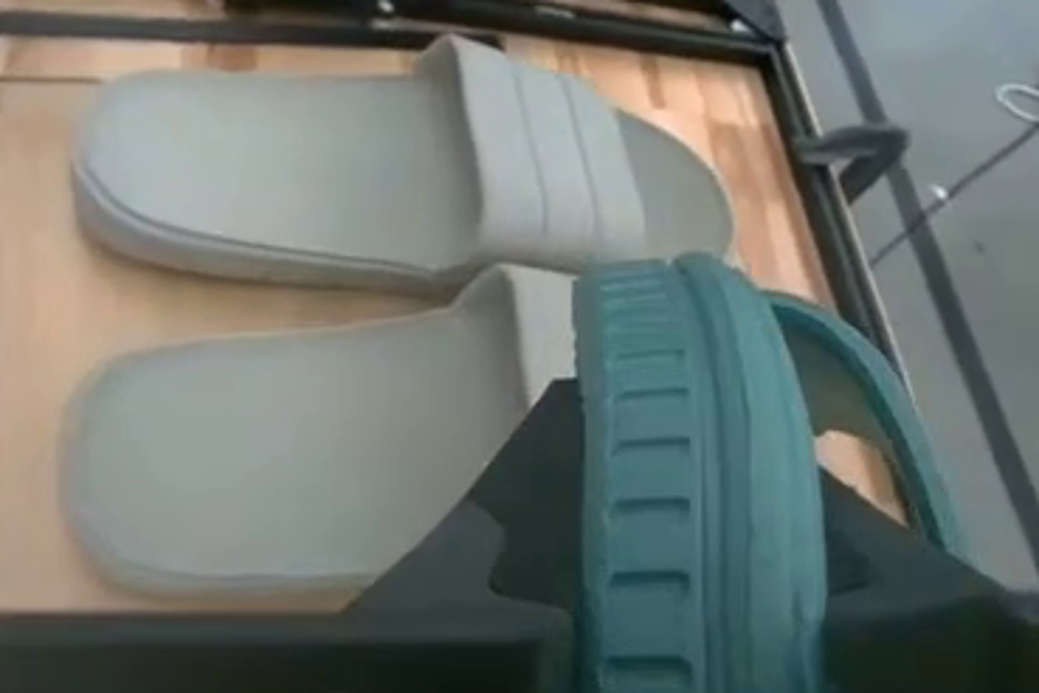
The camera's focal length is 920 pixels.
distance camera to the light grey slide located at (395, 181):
13.8 inches
